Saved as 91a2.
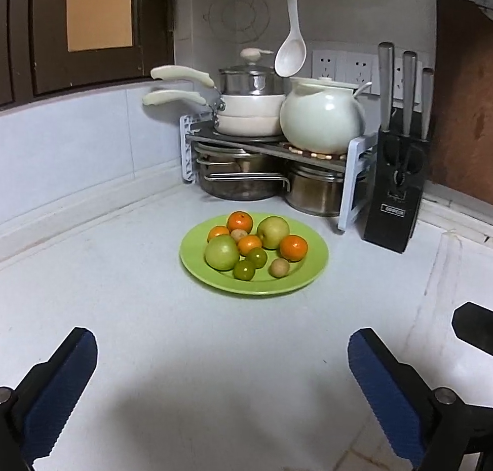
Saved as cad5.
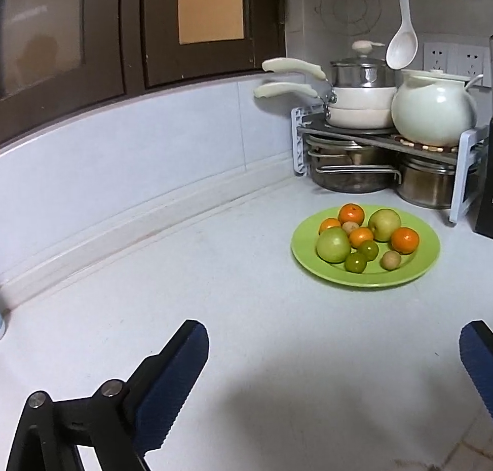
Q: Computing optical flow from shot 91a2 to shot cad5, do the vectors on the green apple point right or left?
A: right
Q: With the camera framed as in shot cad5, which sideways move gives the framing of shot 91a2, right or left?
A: right
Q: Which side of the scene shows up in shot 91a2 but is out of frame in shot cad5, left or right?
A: right
